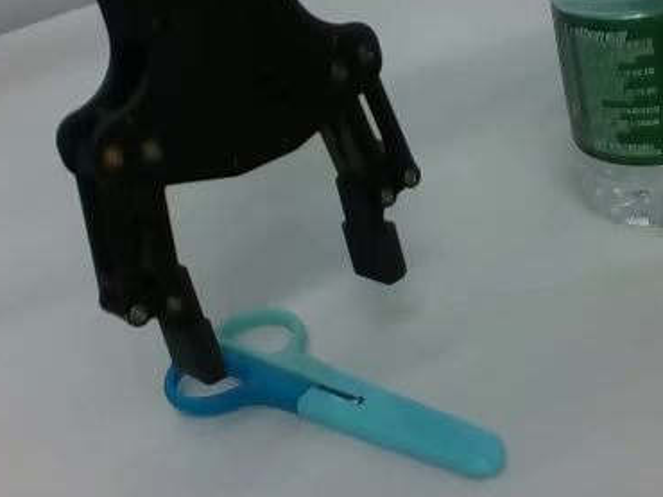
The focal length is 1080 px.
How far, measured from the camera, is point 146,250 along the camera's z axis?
285 millimetres

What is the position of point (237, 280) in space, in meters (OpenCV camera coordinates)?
(-0.036, 0.012, 0.414)

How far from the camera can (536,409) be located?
31.7 cm

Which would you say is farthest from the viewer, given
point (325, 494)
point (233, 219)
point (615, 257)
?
point (233, 219)

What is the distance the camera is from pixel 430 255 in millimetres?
395

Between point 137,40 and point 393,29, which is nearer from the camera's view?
point 137,40

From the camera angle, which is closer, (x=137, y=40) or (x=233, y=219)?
(x=137, y=40)

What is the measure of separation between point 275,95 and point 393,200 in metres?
0.06

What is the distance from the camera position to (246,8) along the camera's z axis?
27.4cm

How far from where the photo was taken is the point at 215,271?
16.68 inches

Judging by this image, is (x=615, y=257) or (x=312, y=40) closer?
(x=312, y=40)

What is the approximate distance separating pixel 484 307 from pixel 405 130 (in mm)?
137

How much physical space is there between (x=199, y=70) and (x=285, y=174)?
0.20 metres

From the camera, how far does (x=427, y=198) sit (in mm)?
426

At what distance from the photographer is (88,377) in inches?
15.30

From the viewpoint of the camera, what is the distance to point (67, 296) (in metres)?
0.44

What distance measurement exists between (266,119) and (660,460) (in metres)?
0.14

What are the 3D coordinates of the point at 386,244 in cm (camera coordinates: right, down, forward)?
(1.7, -0.1, 34.5)

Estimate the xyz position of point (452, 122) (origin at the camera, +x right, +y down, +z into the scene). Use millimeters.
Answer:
(53, -55, 471)

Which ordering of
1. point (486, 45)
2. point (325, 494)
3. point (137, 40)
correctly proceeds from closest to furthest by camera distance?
point (137, 40) < point (325, 494) < point (486, 45)

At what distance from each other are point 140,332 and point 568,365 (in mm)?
160

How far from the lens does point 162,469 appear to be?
0.34 meters

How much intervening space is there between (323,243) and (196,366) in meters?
0.12
